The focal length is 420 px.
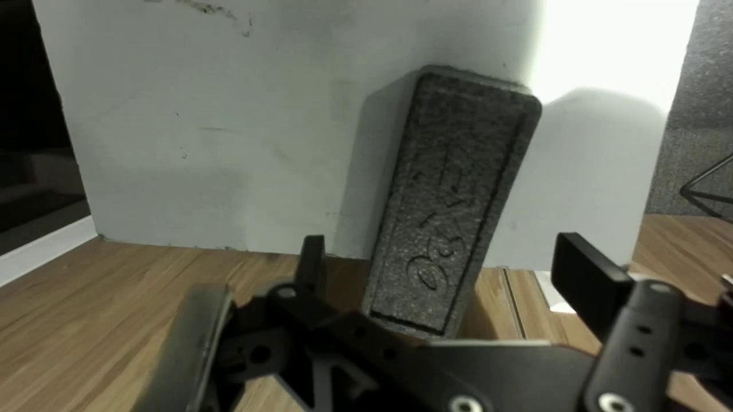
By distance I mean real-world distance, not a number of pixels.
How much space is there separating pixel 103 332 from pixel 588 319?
0.71 metres

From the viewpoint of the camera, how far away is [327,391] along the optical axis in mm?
99

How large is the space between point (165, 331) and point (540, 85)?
648 millimetres

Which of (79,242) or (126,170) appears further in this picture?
(79,242)

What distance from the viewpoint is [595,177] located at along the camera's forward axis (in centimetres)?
18.9

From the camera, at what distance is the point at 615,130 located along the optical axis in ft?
0.60

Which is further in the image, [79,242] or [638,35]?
[79,242]

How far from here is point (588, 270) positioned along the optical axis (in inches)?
5.34

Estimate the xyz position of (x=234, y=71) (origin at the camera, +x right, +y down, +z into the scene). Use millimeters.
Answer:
(-65, -67, 208)

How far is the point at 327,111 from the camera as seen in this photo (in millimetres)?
205

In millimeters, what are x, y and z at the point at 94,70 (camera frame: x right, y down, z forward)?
(-143, -72, 222)

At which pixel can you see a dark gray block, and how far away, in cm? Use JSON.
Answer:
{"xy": [452, 201], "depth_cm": 18.5}

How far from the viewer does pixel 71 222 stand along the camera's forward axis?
109.6 cm

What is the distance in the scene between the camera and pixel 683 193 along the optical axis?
1.01 metres

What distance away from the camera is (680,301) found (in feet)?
0.36

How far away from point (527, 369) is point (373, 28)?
0.16 meters

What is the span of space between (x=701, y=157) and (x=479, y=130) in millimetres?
1095

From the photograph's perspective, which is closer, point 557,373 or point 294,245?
point 557,373

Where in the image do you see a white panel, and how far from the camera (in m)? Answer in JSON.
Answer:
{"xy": [229, 143], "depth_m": 0.221}
